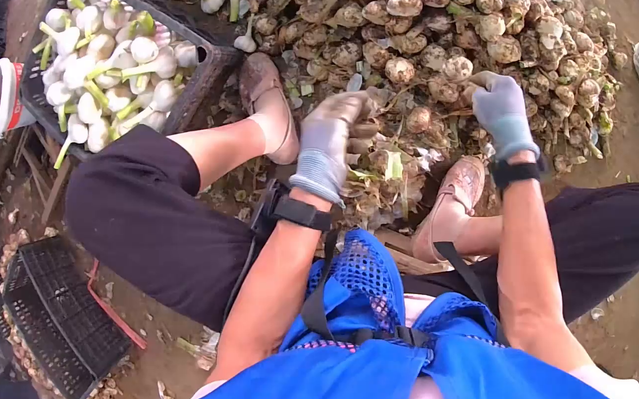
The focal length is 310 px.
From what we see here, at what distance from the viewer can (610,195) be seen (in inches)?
10.24

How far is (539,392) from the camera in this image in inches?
5.13

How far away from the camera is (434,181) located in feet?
1.951

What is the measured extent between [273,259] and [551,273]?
303mm

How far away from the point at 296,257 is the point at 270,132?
11.36 inches

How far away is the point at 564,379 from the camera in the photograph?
0.450 feet

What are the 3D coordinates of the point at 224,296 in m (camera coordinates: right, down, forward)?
(-0.112, 0.107, 0.326)

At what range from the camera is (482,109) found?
315mm

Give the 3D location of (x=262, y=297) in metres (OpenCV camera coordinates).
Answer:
(-0.062, 0.100, 0.304)

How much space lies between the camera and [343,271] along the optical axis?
0.966ft

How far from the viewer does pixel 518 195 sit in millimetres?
290

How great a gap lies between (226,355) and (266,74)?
1.601 ft

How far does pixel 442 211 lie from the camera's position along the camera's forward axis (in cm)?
51.5

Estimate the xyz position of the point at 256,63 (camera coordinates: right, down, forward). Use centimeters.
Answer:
(-13.7, -27.3, 57.2)

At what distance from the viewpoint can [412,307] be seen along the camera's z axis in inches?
11.62
